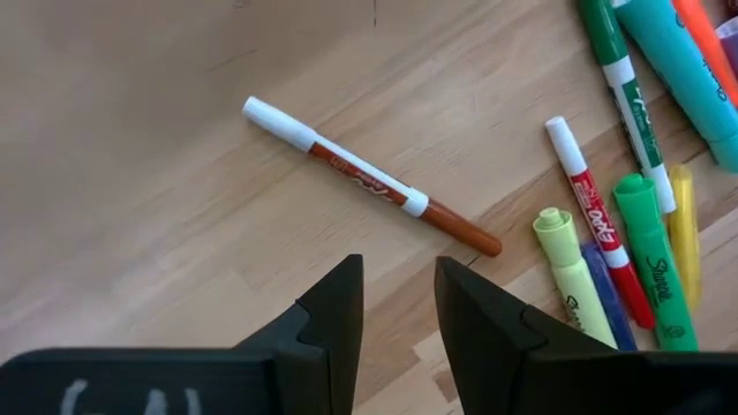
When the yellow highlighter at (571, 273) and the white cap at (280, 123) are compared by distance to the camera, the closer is the white cap.
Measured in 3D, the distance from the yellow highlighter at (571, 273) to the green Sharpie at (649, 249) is 49 millimetres.
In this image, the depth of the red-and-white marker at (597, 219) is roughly 195 millimetres.
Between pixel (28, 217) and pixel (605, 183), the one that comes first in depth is pixel (28, 217).
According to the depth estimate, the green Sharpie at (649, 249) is 200 millimetres from the camera.
